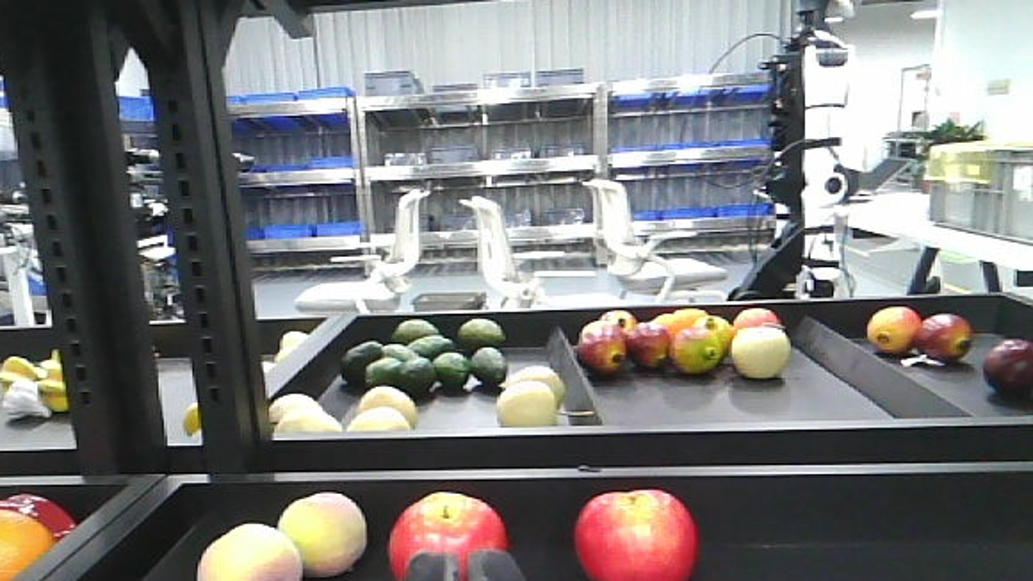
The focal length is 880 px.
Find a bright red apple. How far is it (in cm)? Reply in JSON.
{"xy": [944, 335], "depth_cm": 132.9}
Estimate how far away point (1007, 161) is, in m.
2.143
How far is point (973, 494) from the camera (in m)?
0.783
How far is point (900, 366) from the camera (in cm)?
135.8
